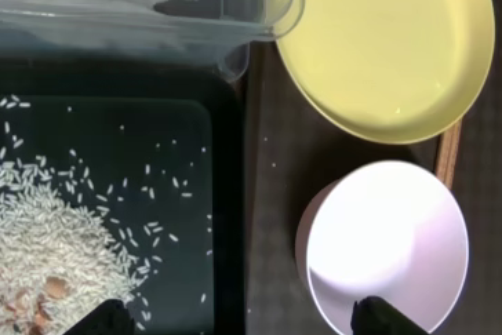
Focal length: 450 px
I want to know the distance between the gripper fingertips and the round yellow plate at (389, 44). 30.0 centimeters away.
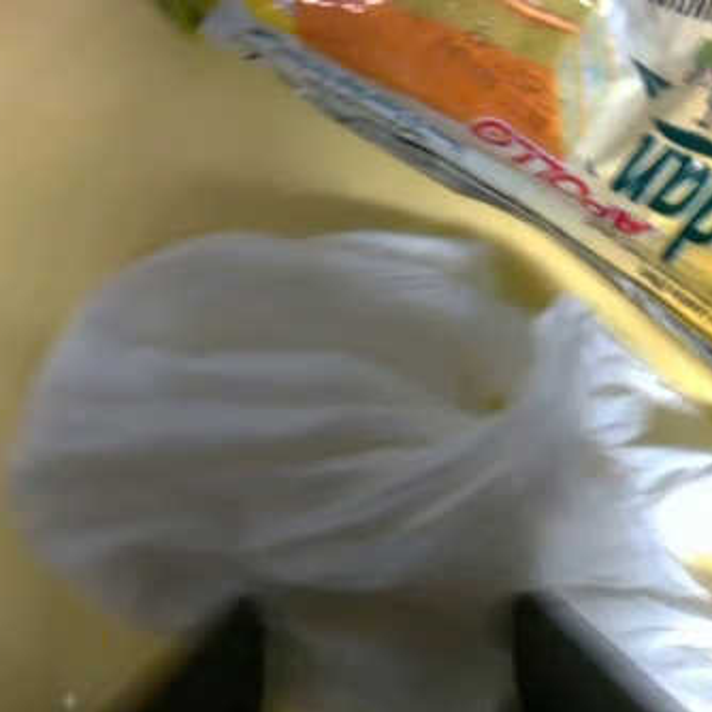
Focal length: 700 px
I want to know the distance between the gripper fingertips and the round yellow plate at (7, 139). 9.6 centimeters away.
